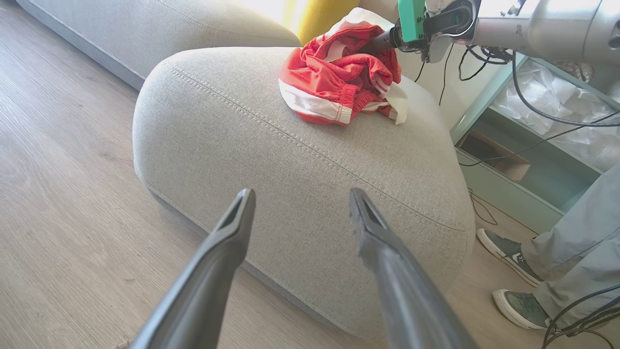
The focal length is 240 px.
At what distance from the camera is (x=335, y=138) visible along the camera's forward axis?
0.307 metres

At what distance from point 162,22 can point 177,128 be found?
0.443 meters

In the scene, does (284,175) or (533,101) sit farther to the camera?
(533,101)

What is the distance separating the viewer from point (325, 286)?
325mm

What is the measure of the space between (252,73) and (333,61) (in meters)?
0.122

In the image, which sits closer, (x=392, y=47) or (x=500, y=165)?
(x=392, y=47)

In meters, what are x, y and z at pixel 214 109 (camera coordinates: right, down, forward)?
(-0.126, -0.077, 0.317)

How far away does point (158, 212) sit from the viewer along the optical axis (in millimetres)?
489

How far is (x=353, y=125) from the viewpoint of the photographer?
33.5cm

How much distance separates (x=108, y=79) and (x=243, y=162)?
818 mm

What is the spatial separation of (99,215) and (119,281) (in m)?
0.149

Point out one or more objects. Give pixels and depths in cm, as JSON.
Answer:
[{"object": "yellow cushion", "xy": [319, 17], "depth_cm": 92.4}, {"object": "grey seat", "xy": [291, 160], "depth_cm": 29.6}]

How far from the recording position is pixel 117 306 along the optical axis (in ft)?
1.129

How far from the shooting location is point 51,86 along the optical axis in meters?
0.656

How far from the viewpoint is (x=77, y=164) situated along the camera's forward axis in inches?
19.71

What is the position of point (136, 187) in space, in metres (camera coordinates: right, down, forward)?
(-0.379, 0.045, 0.515)

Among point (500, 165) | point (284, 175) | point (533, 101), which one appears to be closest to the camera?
point (284, 175)

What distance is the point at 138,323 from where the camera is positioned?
0.339 meters
